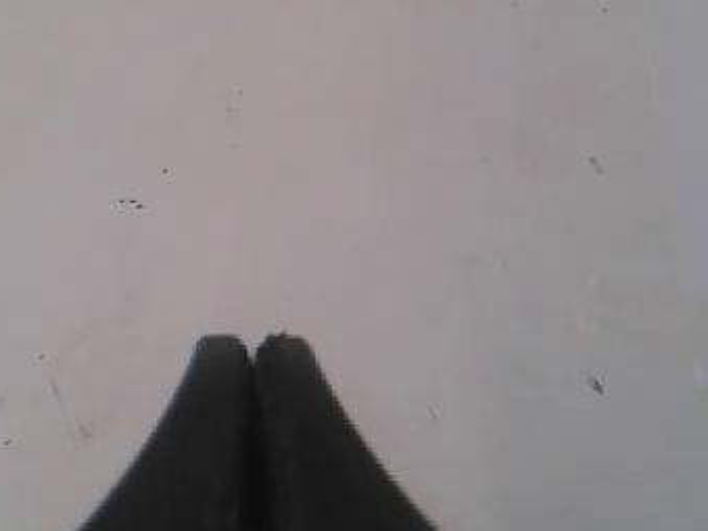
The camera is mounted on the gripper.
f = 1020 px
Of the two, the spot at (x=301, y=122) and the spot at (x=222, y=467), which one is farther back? The spot at (x=301, y=122) sits farther back.
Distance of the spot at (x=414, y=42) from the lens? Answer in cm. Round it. I'd say 36 cm.
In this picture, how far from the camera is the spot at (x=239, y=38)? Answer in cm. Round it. About 37 cm.
